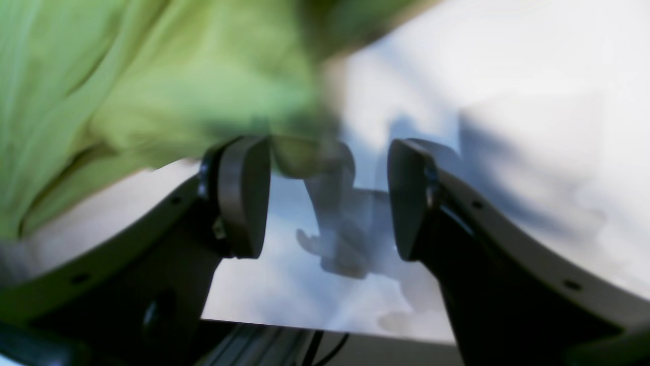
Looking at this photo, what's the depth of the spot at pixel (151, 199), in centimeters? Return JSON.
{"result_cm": 20.2}
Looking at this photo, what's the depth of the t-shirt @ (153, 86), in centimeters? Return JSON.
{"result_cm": 15.5}
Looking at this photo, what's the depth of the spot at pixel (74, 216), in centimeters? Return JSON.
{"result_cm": 27.9}
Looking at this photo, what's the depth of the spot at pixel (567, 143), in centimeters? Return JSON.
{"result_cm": 10.0}
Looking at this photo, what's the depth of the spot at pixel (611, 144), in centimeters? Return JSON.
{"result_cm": 9.5}
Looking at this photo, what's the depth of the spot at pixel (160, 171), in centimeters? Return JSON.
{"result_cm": 18.5}
